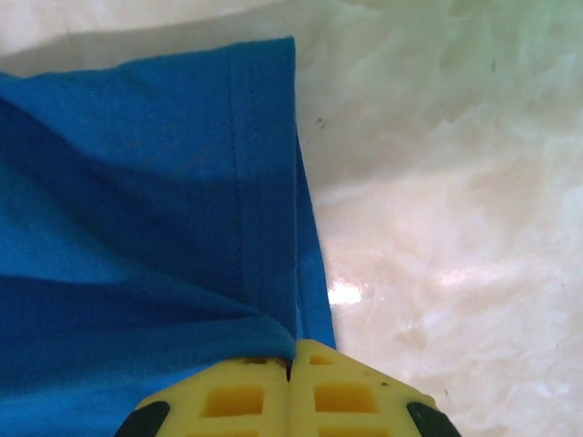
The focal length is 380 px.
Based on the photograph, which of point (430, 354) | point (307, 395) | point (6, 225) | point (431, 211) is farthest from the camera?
point (430, 354)

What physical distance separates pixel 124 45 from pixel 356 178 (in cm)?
8.7

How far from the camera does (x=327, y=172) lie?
13.4 centimetres

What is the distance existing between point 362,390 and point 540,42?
5.06 inches

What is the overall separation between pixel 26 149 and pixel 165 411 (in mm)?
95

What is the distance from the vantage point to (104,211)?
0.390 feet

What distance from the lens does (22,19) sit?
0.366ft

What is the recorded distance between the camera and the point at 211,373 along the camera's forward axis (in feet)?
0.242

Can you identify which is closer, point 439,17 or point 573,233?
point 439,17

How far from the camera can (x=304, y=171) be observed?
13.2 centimetres

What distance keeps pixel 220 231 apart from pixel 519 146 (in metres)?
0.111

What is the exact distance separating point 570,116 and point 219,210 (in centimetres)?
12.9

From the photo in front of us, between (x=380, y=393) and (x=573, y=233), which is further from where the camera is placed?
(x=573, y=233)

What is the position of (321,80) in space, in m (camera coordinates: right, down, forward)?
(0.010, -0.045, 0.124)

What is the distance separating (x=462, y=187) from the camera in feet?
0.460

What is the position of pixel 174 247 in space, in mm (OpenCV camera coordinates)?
(-38, 10, 122)

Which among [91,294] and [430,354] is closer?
[91,294]

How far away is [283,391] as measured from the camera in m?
0.067

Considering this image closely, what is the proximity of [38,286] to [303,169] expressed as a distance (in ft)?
0.307

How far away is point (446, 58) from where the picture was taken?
0.126 m

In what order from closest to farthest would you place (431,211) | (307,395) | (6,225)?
(307,395), (6,225), (431,211)

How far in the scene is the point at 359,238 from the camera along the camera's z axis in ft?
0.469

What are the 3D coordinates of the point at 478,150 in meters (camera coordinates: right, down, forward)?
(0.067, -0.024, 0.136)
